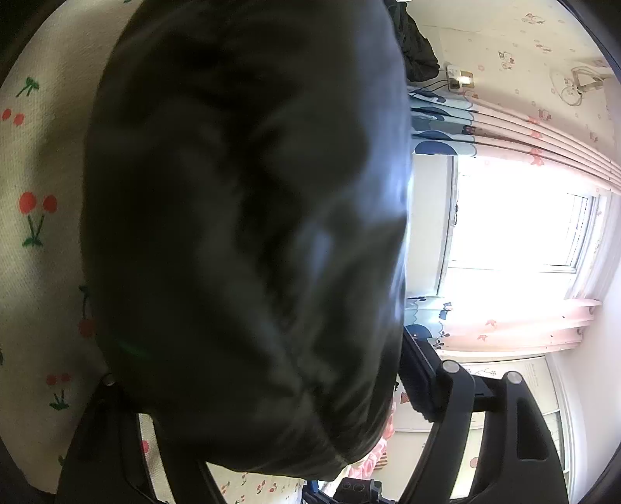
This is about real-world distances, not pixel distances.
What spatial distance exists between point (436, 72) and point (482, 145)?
42.7cm

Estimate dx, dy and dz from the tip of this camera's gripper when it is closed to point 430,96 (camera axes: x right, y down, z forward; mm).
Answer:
(565, -798, 694)

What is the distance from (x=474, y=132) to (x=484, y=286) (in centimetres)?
108.3

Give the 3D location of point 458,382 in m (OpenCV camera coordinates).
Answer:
(0.053, 0.044, 0.065)

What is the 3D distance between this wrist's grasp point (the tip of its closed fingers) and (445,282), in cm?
160.3

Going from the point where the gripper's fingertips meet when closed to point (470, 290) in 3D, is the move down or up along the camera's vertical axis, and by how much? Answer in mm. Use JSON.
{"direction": "down", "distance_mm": 194}

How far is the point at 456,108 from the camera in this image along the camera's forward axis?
79.4cm

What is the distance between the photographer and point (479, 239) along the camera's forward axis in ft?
4.238

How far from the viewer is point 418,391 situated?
0.249ft

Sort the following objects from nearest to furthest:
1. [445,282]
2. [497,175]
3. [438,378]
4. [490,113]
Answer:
[438,378] → [490,113] → [497,175] → [445,282]

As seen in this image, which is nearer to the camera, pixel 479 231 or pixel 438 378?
pixel 438 378

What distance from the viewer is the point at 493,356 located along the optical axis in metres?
1.453

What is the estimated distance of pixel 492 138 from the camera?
810 millimetres

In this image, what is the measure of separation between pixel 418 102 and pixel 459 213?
751 mm

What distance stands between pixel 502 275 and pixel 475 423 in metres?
1.140

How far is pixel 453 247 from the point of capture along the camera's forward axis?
4.516ft

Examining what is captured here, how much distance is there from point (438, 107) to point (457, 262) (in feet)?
3.354

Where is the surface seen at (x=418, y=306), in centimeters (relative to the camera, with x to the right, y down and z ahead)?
(71.3, 31.5, 143.7)

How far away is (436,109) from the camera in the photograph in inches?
32.90

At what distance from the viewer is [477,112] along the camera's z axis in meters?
0.764

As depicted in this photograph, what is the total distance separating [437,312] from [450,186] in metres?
0.819

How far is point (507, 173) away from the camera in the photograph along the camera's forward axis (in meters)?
1.014

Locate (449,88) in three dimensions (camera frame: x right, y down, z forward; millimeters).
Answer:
(681, -837, 792)

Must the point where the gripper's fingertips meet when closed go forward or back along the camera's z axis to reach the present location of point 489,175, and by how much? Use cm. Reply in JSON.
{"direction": "forward", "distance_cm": 93.9}

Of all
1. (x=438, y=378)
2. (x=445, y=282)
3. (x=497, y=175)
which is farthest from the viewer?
(x=445, y=282)

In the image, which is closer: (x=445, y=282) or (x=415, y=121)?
(x=415, y=121)

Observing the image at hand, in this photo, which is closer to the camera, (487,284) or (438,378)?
(438,378)
